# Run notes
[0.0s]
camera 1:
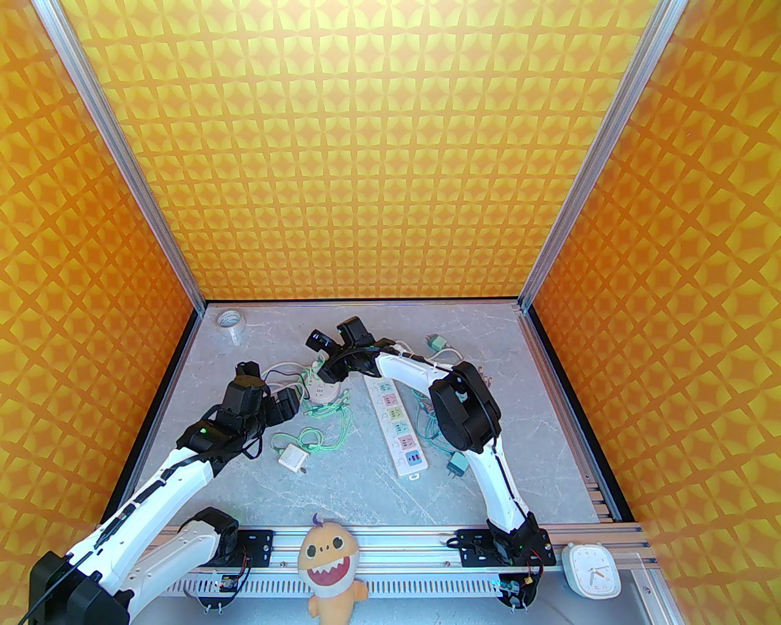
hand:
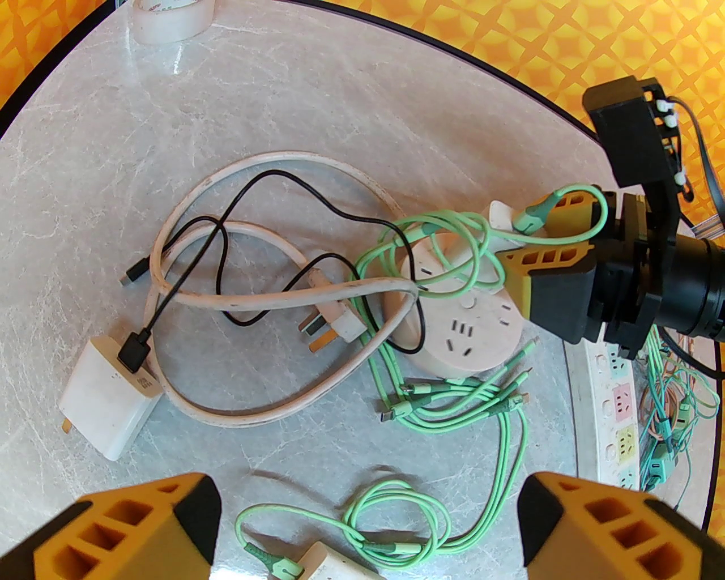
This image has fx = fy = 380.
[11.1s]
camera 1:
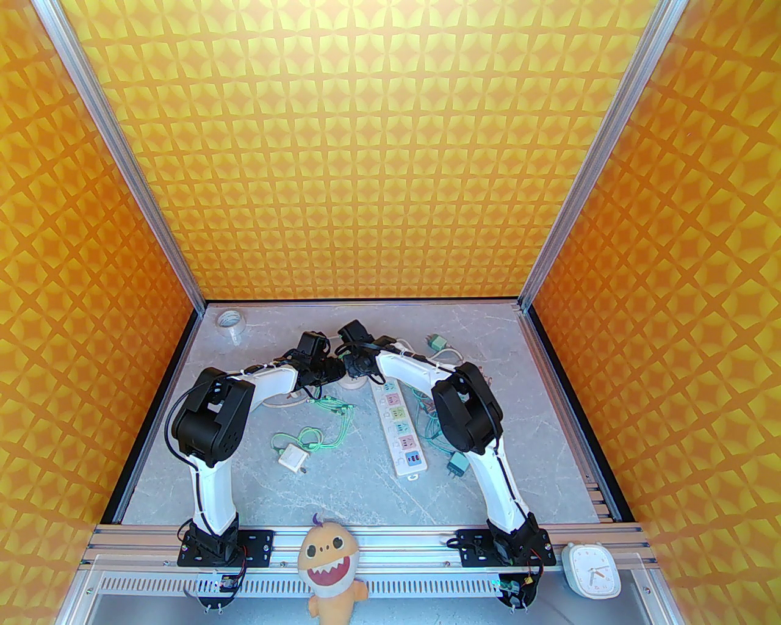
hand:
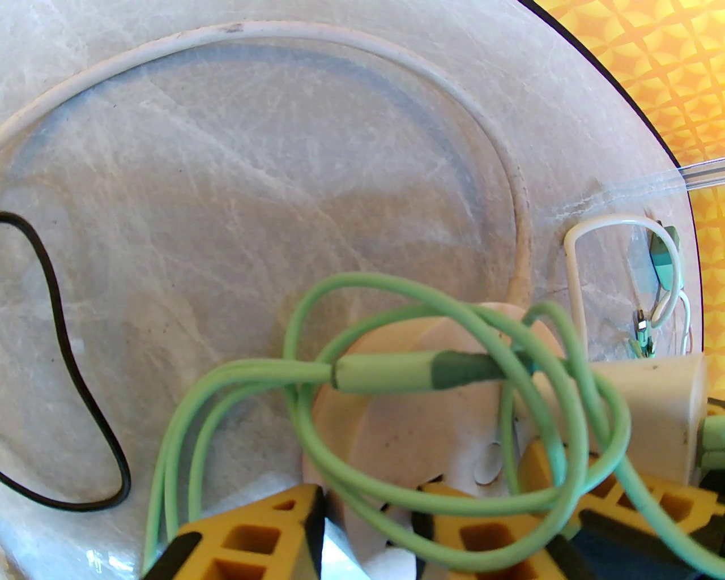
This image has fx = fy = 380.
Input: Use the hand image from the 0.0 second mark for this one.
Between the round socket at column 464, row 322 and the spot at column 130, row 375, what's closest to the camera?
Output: the spot at column 130, row 375
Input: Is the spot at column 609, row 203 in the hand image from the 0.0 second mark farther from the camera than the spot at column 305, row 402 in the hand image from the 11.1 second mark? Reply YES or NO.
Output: YES
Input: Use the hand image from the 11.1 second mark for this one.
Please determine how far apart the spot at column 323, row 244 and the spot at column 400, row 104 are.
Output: 6.7 cm
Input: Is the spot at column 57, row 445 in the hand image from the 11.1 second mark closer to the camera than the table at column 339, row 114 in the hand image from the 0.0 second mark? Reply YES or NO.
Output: YES
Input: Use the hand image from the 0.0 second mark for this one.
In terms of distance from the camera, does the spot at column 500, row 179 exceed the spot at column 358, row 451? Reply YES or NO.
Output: YES
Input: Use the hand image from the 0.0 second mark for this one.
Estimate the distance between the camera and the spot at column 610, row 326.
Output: 17.1 cm
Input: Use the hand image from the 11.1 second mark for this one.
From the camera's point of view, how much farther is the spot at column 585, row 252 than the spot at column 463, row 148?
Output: 4.4 cm
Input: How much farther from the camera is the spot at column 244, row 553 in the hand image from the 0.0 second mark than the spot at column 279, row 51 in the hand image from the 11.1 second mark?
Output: 8.0 cm
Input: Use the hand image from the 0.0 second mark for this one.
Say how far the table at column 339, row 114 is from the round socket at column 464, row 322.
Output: 20.6 cm
